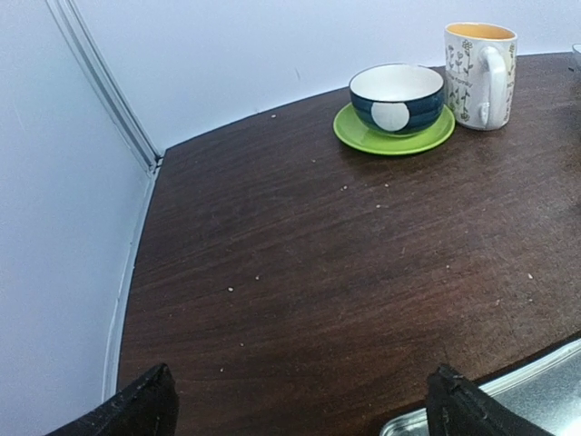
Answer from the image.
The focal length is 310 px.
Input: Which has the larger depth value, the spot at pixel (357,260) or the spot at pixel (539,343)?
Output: The spot at pixel (357,260).
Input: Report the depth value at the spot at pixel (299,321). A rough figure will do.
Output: Approx. 23 centimetres.
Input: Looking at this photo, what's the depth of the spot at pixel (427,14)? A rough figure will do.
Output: Approx. 43 centimetres.
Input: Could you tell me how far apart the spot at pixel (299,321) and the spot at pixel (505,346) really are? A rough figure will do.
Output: Approx. 16 centimetres.
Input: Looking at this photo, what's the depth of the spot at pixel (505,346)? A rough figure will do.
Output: Approx. 17 centimetres.
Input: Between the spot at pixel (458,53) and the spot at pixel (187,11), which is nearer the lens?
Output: The spot at pixel (458,53).
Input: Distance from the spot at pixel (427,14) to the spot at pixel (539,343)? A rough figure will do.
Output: Approx. 54 centimetres.
